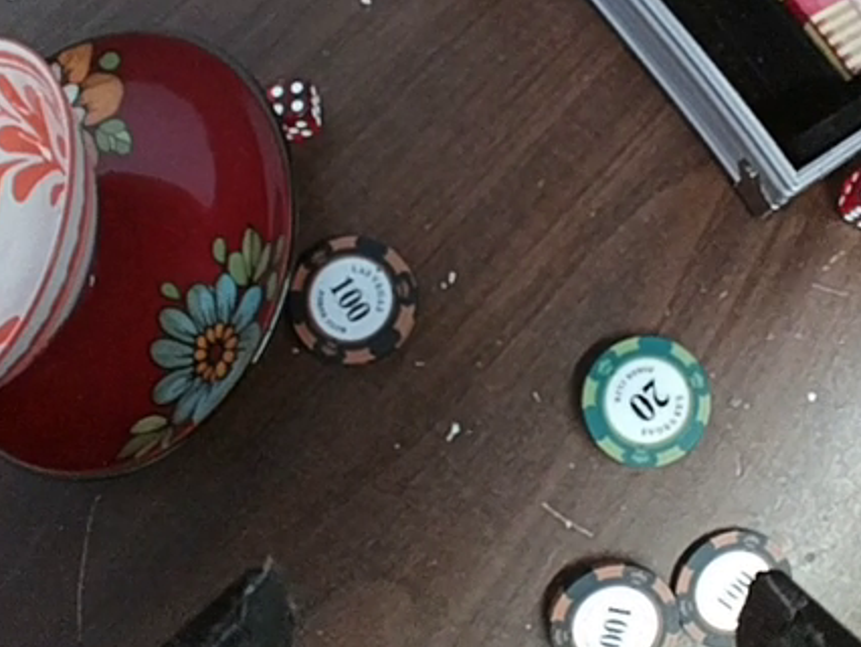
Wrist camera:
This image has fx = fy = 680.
If this image were displayed normally, would the red saucer at x=176, y=312 show up on the right or left half?

left

If an object at the centre and the red saucer at x=176, y=312 were listed from right to left, would the red saucer at x=176, y=312 be listed after or before the centre object?

after

